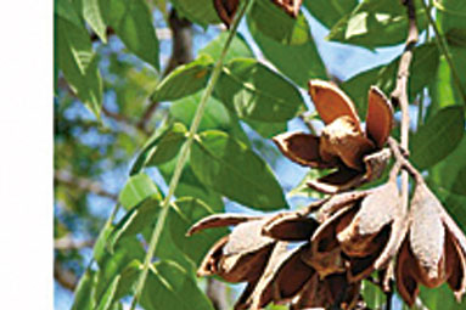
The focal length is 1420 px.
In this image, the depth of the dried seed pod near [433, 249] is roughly 24.0 in.
